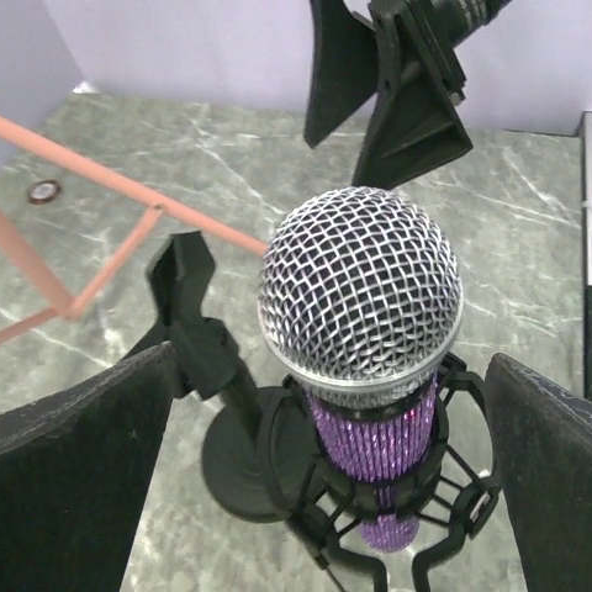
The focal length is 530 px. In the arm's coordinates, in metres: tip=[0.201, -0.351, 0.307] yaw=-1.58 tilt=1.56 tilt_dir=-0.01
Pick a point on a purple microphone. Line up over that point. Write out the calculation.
Purple microphone: pixel (360, 302)
Spot straight below the gripper: (328, 361)
Offset right in the picture ≈ 0.011 m
Offset up in the picture ≈ -0.006 m (measured in the arm's xy plane; from this camera angle, the point appears above the landing spot)
Picture right, in the arm's axes = (cos(yaw), sin(yaw)) = (cos(-1.58), sin(-1.58)) = (-0.009, -1.000)
Picture up, in the arm's axes = (-sin(yaw), cos(yaw)) = (1.000, -0.009)
Move = offset right · picture right + offset up · picture up = 0.011 · (-0.009, -1.000) + (-0.006) · (1.000, -0.009) = (-0.006, -0.011) m
Goal = tip + move = (0.201, -0.351) + (-0.006, -0.011) = (0.195, -0.362) m
Length of the move = √((-0.006)² + (-0.011)²) = 0.013 m
Lined up to begin with (within 0.02 m)? 0.013 < 0.02, so yes
